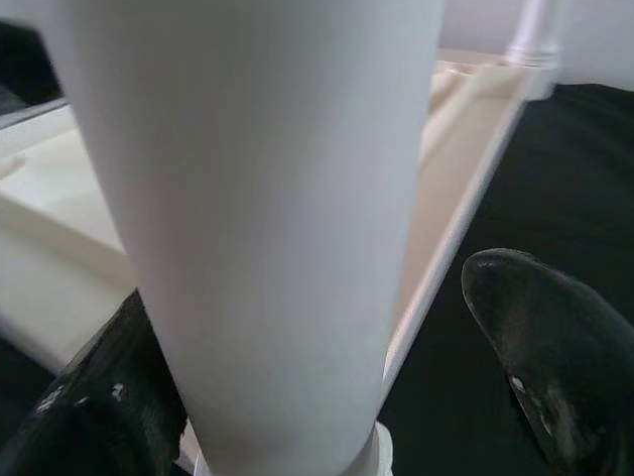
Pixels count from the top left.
Comparing the spot at x=181, y=38 with the spot at x=569, y=362, the nearer to the camera is the spot at x=181, y=38.
Between the spot at x=495, y=330 and the spot at x=593, y=366, the one that comes first in depth is the spot at x=593, y=366.
From the spot at x=234, y=121 to the spot at x=181, y=38 it is 0.9 cm.
The estimated distance from the spot at x=569, y=362 to the spot at x=495, y=330 is 2.1 cm.
The direct distance between the spot at x=593, y=366 and the spot at x=235, y=312 works out to 5.3 cm.
By my estimate, the spot at x=234, y=121 is 4.5 cm from the camera.
The camera depth at the spot at x=613, y=405 is 5.8 cm.
